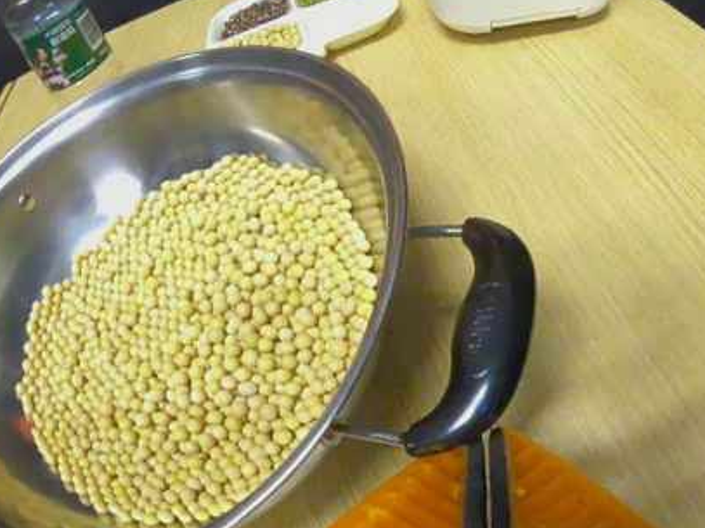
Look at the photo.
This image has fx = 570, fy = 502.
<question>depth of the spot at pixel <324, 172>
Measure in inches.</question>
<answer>10.1 inches</answer>
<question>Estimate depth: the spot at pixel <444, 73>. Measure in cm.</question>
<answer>30.3 centimetres</answer>
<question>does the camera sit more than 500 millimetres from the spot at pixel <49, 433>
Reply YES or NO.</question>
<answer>NO</answer>
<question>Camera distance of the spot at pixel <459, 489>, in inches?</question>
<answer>4.5 inches</answer>
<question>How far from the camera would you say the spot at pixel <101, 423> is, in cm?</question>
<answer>21.4 centimetres</answer>
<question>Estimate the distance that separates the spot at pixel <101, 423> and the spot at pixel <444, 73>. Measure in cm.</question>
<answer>27.6 centimetres</answer>
